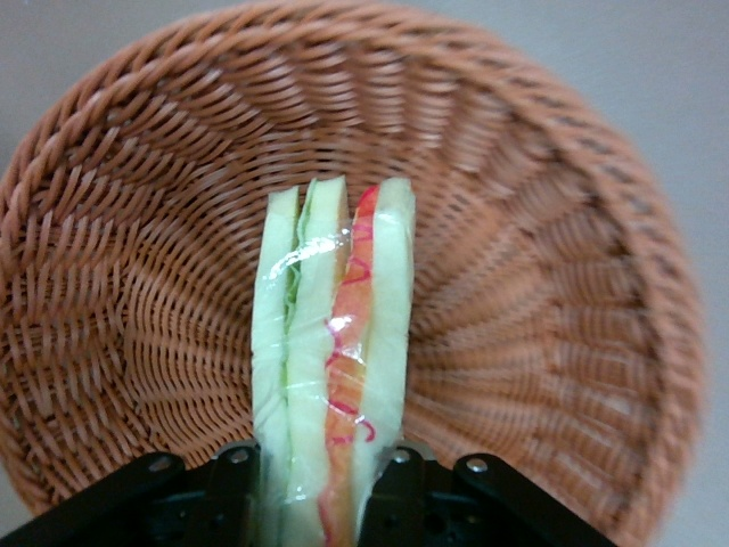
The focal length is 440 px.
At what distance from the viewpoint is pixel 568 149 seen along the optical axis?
5.77 inches

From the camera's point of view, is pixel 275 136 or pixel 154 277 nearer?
pixel 275 136

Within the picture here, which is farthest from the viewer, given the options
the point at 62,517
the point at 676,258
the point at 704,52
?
the point at 704,52

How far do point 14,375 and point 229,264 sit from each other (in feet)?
0.34

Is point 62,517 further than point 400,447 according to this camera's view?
No

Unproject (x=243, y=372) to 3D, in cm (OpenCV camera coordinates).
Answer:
(-6.4, 4.8, 22.8)

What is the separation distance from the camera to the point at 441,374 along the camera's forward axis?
0.711 feet

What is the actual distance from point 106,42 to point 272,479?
210mm

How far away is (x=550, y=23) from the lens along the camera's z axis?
19.1 centimetres

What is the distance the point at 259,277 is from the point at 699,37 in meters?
0.21

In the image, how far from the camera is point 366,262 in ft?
0.43

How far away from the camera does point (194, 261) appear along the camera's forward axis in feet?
0.70

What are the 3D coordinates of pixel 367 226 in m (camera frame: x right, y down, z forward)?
(0.000, -0.016, 0.135)

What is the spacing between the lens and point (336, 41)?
0.15m

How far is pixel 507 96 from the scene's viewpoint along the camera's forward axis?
0.477 feet

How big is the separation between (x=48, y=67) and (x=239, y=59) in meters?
0.12

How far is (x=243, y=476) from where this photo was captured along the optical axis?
10.5 cm

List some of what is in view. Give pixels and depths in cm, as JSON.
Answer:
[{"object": "sandwich", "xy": [334, 353], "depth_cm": 12.3}]
